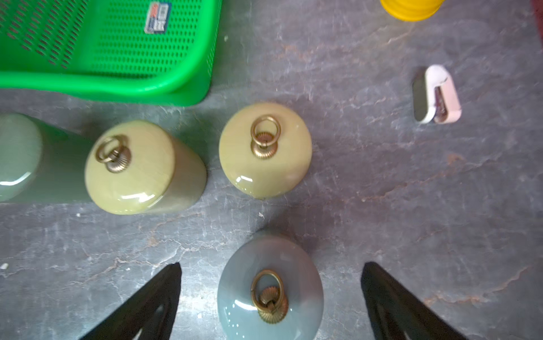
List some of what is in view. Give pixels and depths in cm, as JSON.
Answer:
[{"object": "blue-grey tea canister", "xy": [270, 291], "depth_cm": 13.3}]

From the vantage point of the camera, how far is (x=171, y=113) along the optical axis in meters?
0.267

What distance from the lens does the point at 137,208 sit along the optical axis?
158 mm

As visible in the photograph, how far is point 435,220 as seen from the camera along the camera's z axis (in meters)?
0.228

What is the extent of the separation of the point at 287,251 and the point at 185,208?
150 millimetres

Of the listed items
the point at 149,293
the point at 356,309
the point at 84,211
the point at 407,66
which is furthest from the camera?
the point at 407,66

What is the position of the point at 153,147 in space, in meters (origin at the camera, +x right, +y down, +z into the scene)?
(-0.097, -0.016, 0.162)

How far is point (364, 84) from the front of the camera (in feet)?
0.872

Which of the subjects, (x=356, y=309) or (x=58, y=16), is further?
(x=58, y=16)

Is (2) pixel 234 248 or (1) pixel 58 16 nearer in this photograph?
(2) pixel 234 248

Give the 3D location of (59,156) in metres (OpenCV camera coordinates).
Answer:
(-0.208, -0.010, 0.189)

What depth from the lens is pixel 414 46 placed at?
27.4cm

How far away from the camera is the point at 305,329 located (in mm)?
133

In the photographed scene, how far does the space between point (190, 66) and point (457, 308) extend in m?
0.362

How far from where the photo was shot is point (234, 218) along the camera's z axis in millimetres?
238

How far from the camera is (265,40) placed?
0.284 metres

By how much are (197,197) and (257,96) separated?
14.9cm

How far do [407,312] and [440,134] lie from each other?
0.885 feet
